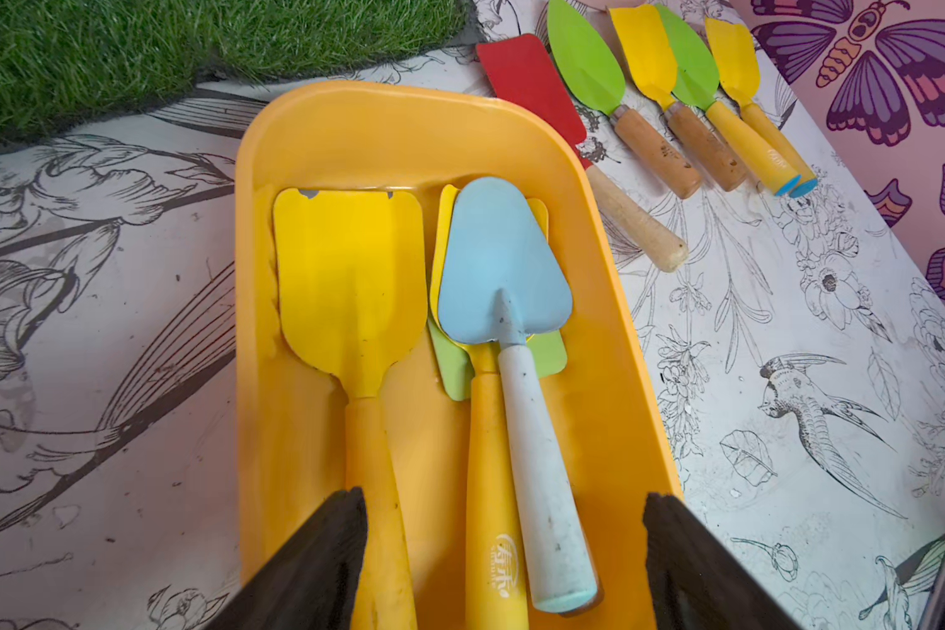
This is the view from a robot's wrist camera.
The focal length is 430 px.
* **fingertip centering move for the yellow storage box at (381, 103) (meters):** 0.06 to the left and 0.07 up
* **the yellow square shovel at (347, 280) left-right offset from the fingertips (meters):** 0.08 to the left
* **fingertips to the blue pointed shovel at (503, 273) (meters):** 0.15
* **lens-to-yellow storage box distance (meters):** 0.20
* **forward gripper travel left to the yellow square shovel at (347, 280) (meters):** 0.12
